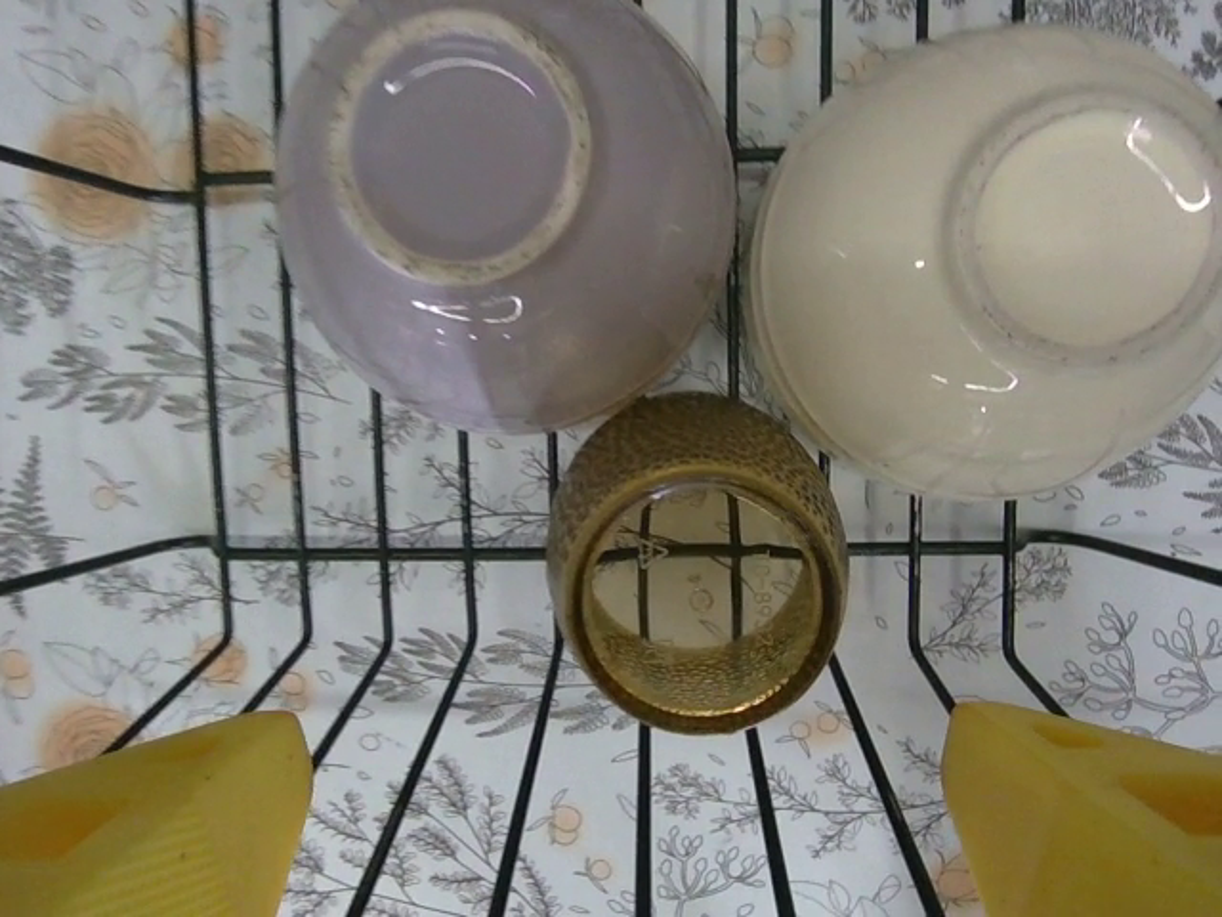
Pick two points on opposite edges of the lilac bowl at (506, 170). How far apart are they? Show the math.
Actual size ~ 10.1 cm
Edges: (279, 216), (734, 216)
Apparent size = 734 - 279 = 455 px
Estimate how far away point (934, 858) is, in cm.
23.6
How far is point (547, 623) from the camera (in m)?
0.239
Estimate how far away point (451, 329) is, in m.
0.149
